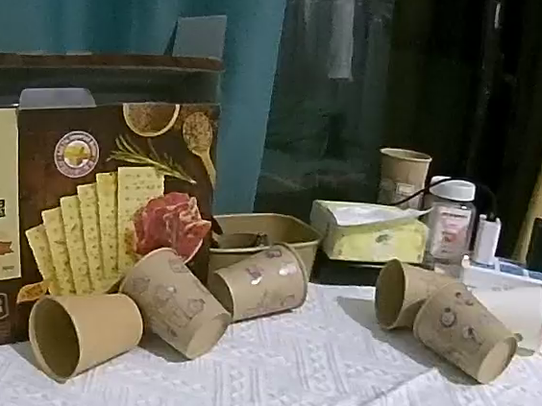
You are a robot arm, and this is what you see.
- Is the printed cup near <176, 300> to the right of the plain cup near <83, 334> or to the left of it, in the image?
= right
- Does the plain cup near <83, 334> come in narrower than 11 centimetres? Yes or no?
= Yes.
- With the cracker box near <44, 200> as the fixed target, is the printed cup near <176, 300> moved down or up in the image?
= up
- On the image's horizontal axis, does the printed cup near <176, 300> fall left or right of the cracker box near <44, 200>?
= right
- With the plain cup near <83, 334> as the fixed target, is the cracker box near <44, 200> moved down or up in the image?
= down
